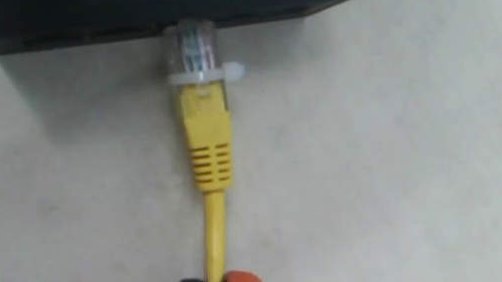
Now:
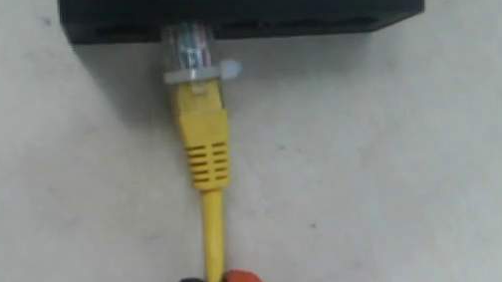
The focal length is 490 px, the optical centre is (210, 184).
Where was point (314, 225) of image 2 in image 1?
[228, 202]
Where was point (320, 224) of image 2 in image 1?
[234, 201]
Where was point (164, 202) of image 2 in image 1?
[70, 170]
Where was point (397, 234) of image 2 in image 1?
[309, 214]
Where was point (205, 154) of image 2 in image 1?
moved
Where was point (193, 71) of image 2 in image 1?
moved
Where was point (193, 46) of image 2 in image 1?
moved
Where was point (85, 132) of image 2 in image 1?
out of view
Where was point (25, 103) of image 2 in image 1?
out of view
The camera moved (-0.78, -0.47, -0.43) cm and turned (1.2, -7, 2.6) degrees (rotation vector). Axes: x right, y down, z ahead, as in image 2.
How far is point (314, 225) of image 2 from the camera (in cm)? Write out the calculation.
Same point in image 1: (228, 202)
Lens distortion: small
With the camera's turn undone = (228, 202) rotated by (-1.2, 7, -2.6) degrees = (290, 210)
Shift in x = 290 - 314 = -24 px
Pixels from centre = 290 - 210 = 80 px
Depth = (focal length * move right - pixels from centre * move ahead) / shift = (490 * (-0.78) - 80 * (-0.43)) / (-24) = (-382.2 - (-34.4)) / (-24) = -347.8 / (-24) = 14.5 cm
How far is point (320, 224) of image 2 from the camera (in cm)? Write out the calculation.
Same point in image 1: (234, 201)
Lens distortion: small
With the camera's turn undone = (234, 201) rotated by (-1.2, 7, -2.6) degrees = (296, 209)
Shift in x = 296 - 320 = -24 px
Pixels from centre = 296 - 210 = 86 px
Depth = (focal length * move right - pixels from centre * move ahead) / shift = (490 * (-0.78) - 86 * (-0.43)) / (-24) = (-382.2 - (-36.98)) / (-24) = -345.22 / (-24) = 14.4 cm
